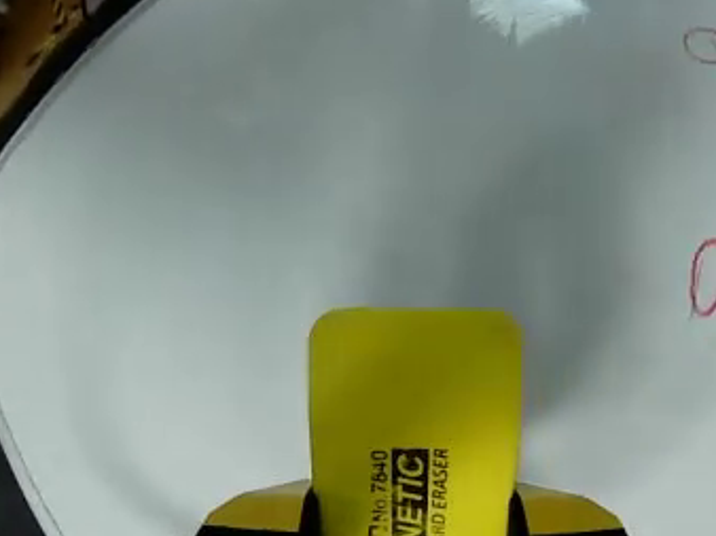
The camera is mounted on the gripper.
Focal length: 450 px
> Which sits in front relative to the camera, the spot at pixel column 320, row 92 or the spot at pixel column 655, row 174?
The spot at pixel column 655, row 174
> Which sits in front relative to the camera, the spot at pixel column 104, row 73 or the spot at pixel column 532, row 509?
The spot at pixel column 532, row 509
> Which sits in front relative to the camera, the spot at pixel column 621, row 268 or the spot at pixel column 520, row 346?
The spot at pixel column 520, row 346
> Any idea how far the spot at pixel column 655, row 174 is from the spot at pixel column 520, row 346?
11.6 centimeters
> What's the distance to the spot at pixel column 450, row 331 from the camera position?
9.2 centimeters
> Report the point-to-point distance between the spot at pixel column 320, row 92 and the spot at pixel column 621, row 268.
14.2 centimeters
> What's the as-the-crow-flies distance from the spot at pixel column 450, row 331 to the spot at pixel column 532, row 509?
4.2 centimeters
